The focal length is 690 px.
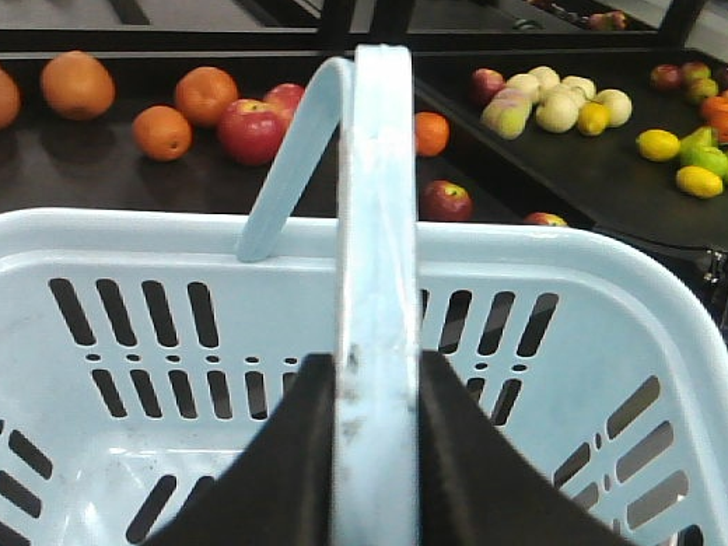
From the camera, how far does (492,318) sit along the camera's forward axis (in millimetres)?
283

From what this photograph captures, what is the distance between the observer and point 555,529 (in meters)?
0.071

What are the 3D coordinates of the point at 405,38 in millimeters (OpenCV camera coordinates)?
(88, -501, 1450)

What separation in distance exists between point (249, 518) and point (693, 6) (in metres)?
2.163

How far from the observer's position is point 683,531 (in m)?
0.223

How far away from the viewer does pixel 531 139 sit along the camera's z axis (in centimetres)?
132.0

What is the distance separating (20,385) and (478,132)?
3.103ft

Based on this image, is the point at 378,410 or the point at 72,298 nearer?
the point at 378,410

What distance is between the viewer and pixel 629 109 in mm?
1435

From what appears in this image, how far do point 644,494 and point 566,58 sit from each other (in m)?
1.565

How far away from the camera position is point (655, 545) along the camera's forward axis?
0.233 metres

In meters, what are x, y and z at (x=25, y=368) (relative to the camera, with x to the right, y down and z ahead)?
(-0.131, 0.037, 0.276)

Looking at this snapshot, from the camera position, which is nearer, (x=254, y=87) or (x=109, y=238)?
(x=109, y=238)

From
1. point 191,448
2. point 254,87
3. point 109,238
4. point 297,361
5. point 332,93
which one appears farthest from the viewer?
point 254,87

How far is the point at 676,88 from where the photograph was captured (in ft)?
5.739

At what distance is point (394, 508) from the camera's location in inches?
3.97

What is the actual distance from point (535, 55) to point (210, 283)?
4.841ft

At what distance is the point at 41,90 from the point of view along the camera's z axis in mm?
987

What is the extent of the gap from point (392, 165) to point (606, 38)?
6.375 ft

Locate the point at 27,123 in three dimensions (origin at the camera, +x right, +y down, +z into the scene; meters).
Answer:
(-0.466, -0.207, 0.961)

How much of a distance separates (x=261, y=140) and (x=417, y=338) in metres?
0.877

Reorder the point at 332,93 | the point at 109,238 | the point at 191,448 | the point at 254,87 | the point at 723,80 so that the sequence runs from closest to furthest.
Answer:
the point at 332,93 < the point at 109,238 < the point at 191,448 < the point at 254,87 < the point at 723,80

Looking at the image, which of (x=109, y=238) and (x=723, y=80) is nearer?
(x=109, y=238)
